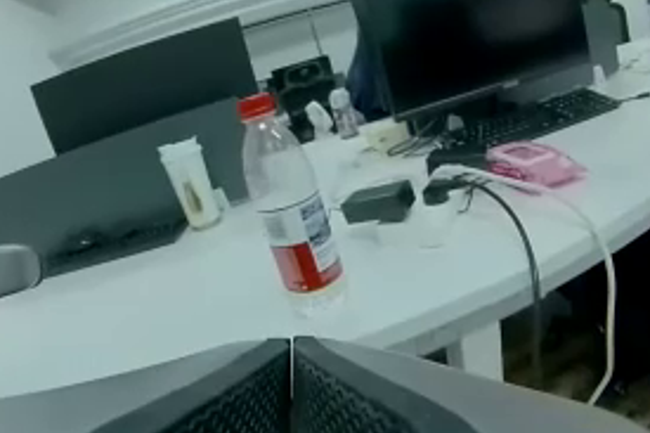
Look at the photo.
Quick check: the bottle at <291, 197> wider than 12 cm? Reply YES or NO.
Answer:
NO
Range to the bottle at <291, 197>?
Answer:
31.7 cm
